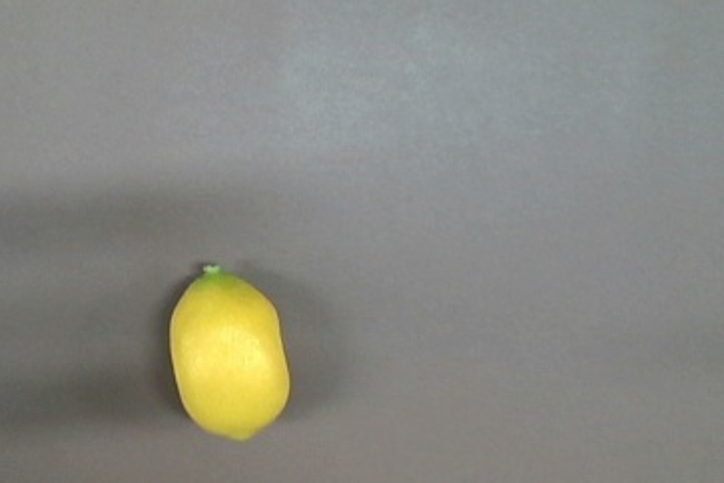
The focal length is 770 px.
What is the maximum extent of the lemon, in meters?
~0.094 m.
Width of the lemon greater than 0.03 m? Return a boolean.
True
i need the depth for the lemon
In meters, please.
~0.381 m.
